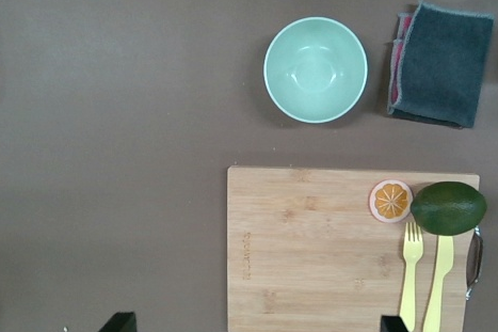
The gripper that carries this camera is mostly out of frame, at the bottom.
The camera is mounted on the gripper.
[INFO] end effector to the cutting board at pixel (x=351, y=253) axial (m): 0.386
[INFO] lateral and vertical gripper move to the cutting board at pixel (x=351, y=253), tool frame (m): right 0.098, then down 0.092
